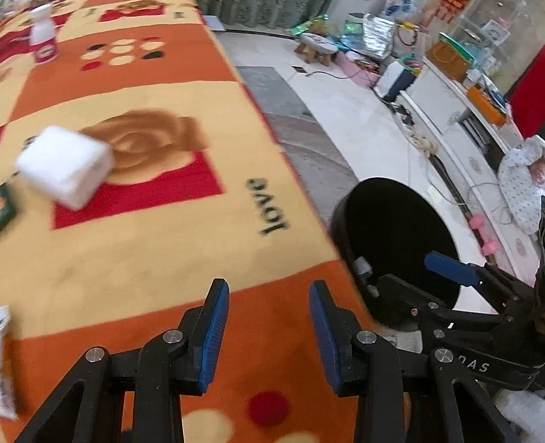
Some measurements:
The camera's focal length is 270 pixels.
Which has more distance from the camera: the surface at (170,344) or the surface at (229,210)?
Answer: the surface at (229,210)
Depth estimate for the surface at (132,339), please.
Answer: 14.9cm
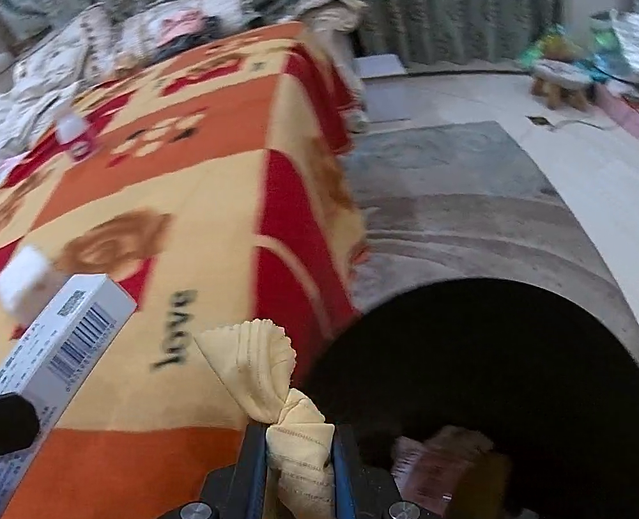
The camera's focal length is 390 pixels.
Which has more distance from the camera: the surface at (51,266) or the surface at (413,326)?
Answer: the surface at (51,266)
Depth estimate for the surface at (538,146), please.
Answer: 117.8cm
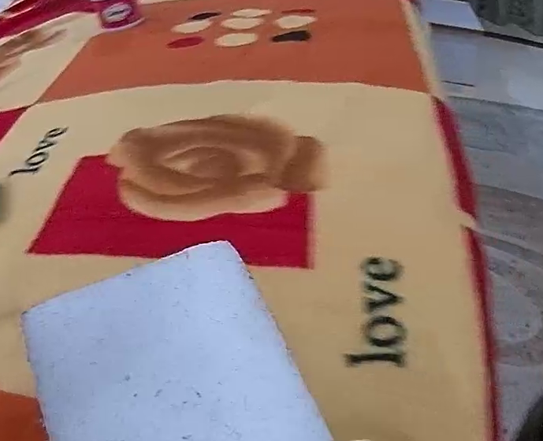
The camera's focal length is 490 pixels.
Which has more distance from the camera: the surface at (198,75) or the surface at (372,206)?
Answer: the surface at (198,75)
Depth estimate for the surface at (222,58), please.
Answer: 40.6cm
